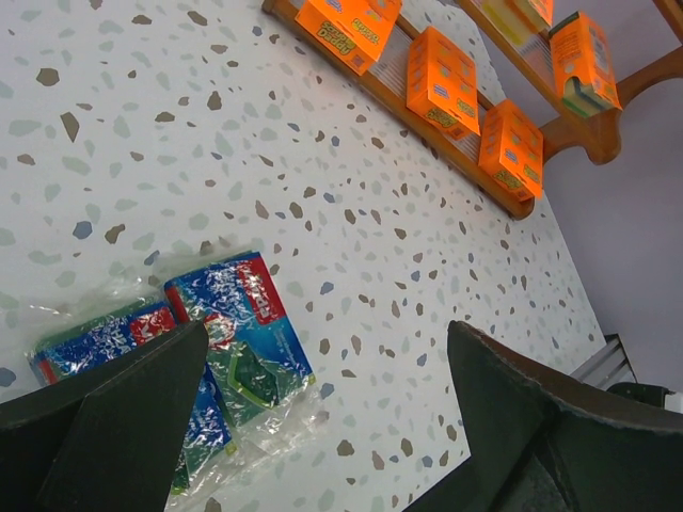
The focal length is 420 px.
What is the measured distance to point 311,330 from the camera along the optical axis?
0.410m

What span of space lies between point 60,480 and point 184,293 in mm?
230

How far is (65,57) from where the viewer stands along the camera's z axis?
35.2 cm

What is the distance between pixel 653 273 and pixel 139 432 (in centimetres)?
84.6

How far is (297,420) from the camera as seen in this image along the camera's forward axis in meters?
0.374

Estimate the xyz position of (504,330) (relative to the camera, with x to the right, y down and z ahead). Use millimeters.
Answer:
(222, 101, 590)

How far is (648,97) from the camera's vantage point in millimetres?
673

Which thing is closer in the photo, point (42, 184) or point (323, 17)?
point (42, 184)

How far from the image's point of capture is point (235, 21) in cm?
47.4

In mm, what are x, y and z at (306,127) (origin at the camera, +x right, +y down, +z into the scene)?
(-49, -155, 488)

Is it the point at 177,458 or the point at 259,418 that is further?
the point at 259,418

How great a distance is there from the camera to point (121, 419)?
89 mm

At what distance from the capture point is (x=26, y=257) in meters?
0.294

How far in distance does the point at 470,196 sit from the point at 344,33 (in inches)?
11.86

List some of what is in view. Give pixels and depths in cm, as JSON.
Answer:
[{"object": "orange packs", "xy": [443, 69], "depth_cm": 57.6}]

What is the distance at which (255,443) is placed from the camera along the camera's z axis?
11.41 inches

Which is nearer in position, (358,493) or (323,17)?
(358,493)

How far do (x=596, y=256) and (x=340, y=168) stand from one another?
1.839 ft
